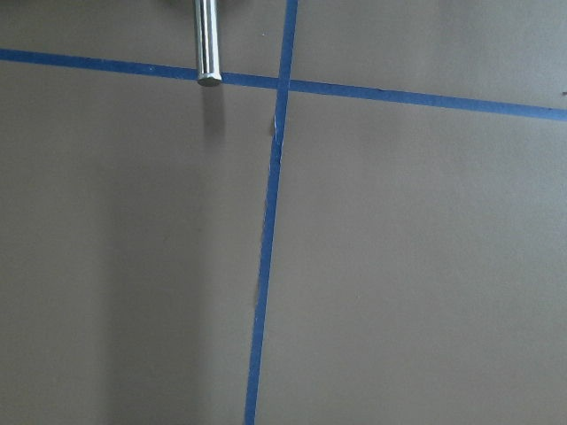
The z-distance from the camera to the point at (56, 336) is 0.373 m.
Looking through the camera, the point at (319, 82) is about 0.370 m away.
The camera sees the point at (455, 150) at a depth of 0.378 m.
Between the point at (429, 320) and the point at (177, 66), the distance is 0.328 m.
